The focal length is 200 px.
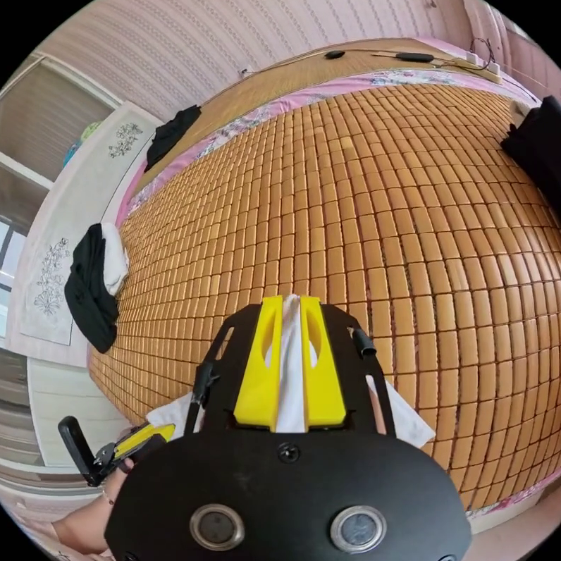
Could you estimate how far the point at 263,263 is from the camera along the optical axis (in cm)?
30.8

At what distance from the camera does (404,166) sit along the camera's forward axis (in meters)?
0.24

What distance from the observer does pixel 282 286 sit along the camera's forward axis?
27.4cm

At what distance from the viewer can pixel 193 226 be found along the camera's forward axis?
44.7 cm

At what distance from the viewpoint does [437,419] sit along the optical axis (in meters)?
0.13

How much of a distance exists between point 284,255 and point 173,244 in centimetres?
33.4

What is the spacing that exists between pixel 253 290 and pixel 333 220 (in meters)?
0.16

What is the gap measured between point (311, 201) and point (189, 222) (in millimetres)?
324

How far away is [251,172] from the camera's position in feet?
1.34

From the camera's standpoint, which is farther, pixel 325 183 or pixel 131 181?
pixel 131 181

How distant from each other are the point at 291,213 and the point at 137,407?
0.57 m

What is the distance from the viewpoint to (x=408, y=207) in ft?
0.73

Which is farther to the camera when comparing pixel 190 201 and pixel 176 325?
pixel 190 201

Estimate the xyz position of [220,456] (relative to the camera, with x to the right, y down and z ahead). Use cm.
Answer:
(-1.7, 4.6, 3.9)

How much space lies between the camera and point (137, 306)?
474mm

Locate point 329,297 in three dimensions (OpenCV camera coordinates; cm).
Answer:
(6.0, 2.0, 23.6)

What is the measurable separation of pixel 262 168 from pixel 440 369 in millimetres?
461

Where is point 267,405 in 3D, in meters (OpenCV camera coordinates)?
(-0.005, 0.042, 0.058)

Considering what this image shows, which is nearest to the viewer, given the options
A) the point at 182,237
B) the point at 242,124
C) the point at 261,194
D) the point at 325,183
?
the point at 325,183

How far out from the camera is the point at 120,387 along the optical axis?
42.4 cm

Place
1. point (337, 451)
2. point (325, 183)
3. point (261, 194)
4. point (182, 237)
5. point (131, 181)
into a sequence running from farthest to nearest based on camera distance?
point (131, 181), point (182, 237), point (261, 194), point (325, 183), point (337, 451)

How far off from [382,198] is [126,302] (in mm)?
727

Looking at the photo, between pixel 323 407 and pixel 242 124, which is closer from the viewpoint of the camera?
pixel 323 407
